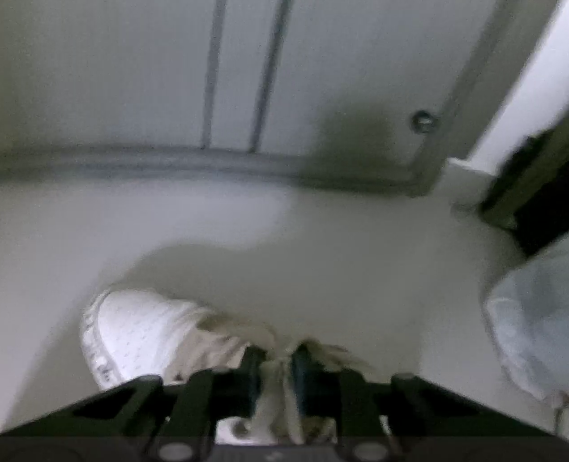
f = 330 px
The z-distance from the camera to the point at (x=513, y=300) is 12.5 inches.
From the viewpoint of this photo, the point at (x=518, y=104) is 13.1 inches away.
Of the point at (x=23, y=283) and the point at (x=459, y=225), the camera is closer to the point at (x=23, y=283).
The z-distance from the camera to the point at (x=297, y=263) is 13.0 inches.
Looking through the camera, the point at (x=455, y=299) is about 13.9 inches away.
